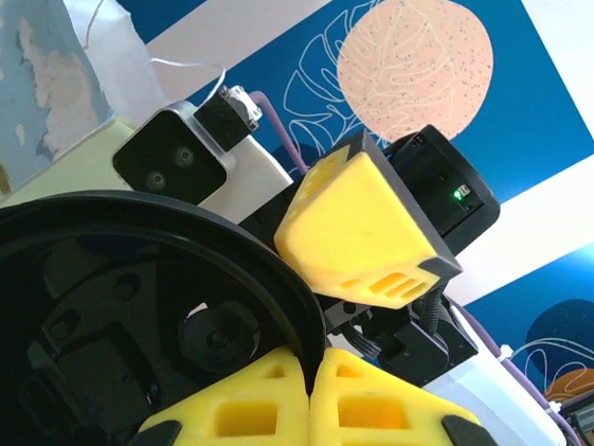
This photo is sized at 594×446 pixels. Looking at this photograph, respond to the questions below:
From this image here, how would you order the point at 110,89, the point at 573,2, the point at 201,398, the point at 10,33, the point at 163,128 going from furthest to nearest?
1. the point at 573,2
2. the point at 10,33
3. the point at 110,89
4. the point at 163,128
5. the point at 201,398

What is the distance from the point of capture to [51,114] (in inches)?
14.02

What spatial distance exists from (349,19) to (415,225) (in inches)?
24.97

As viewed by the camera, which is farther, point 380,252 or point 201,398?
point 380,252

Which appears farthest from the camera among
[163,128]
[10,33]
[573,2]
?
[573,2]

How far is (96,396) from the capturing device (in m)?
0.098

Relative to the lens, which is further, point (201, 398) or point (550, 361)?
point (550, 361)

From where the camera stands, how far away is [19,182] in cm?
36.1

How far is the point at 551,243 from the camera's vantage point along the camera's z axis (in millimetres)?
672

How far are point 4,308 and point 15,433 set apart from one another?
0.103ft

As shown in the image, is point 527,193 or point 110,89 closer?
point 110,89

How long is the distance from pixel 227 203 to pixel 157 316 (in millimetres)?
110

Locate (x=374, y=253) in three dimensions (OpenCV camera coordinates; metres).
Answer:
(0.019, 0.007, 0.100)

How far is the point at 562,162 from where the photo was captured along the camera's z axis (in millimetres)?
648

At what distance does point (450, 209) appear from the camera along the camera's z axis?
0.740 ft

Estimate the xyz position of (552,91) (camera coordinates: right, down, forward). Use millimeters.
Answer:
(396, -204, 631)

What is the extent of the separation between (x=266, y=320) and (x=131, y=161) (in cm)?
12.2

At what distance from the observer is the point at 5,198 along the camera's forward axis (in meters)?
0.365

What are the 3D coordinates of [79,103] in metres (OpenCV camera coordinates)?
(-0.181, -0.100, 0.347)

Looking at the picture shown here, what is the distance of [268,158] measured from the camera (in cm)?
20.0

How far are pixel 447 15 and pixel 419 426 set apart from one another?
2.300 ft

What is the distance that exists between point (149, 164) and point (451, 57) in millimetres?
597

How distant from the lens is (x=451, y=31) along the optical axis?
0.633m
